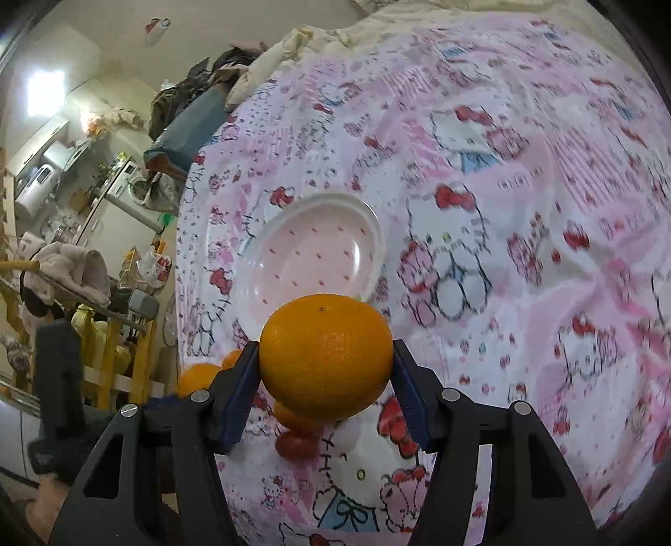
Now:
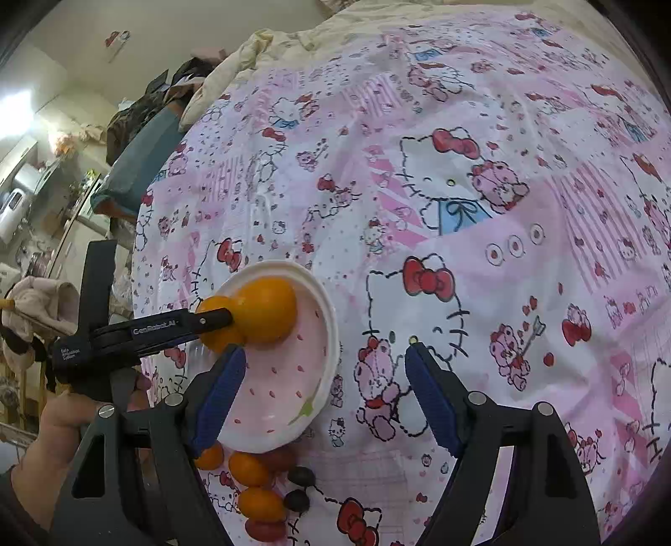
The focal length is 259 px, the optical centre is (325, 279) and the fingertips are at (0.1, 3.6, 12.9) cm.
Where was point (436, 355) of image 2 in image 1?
[465, 248]
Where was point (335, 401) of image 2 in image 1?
[380, 297]
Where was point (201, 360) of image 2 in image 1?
[249, 283]
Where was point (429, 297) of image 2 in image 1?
[457, 209]
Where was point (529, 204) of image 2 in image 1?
[529, 153]
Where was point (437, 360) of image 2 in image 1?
[467, 252]
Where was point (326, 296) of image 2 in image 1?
[373, 215]
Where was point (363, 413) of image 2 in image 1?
[408, 299]
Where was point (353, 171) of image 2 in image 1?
[393, 134]
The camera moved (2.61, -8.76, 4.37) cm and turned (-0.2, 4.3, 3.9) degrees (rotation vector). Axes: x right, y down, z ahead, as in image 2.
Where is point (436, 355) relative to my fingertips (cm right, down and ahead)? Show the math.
Match in image 1: (465, 248)
Lens distortion: too large to triangulate
Depth by eye ≈ 16.3 cm
Right of the camera ≈ 7.8 cm
Down from the camera ≈ 5.3 cm
Offset = (right, down, depth) - fingertips = (7.8, 5.3, 16.3) - (0.1, 3.6, 12.9) = (7.7, 1.7, 3.4) cm
If I closed now, would that point be between the fingertips? no
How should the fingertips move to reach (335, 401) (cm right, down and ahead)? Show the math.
Match in image 1: (380, 297)
Lens distortion: too large to triangulate
Depth by eye ≈ 19.6 cm
Right of the camera ≈ 0.8 cm
Down from the camera ≈ 10.0 cm
Offset = (right, down, depth) - fingertips = (0.8, 10.0, 19.6) - (0.1, 3.6, 12.9) = (0.7, 6.4, 6.7) cm
If I closed now, would that point be between the fingertips? no
